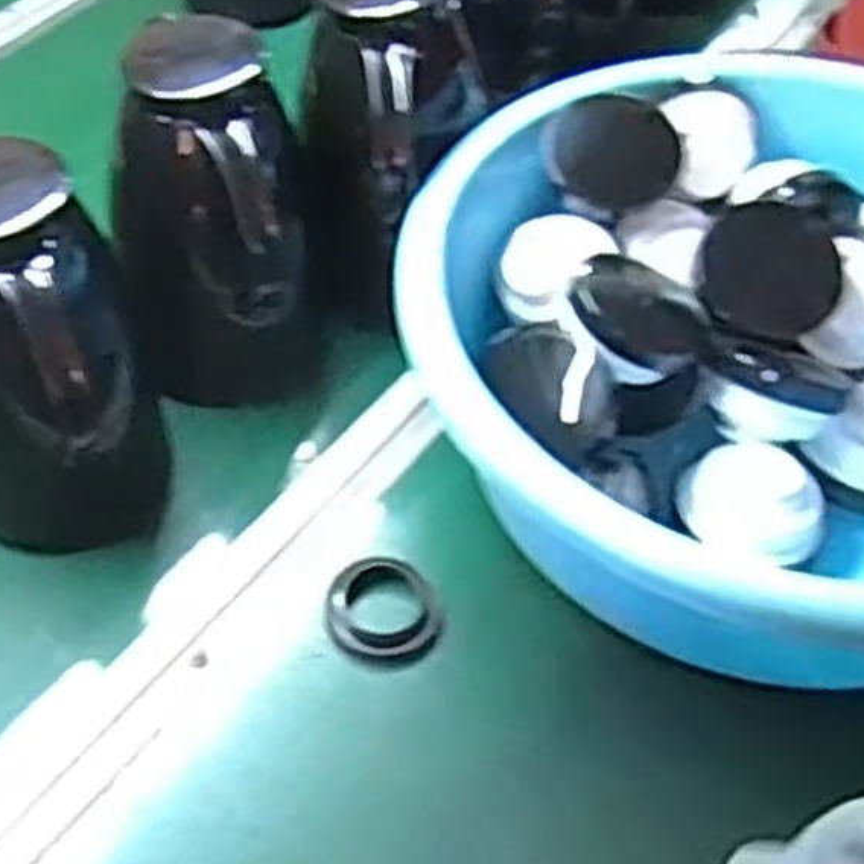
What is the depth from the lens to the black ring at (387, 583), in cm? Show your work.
Edges: (324, 613), (443, 613)
Real size across the view ≈ 6.1 cm
Size in pixels = 443 − 324 = 119 px
Focal length ≈ 1220 px
Distance from the camera = focal length × real size ÷ size in pixels = 1220 × 6.1 ÷ 119 = 62.5 cm
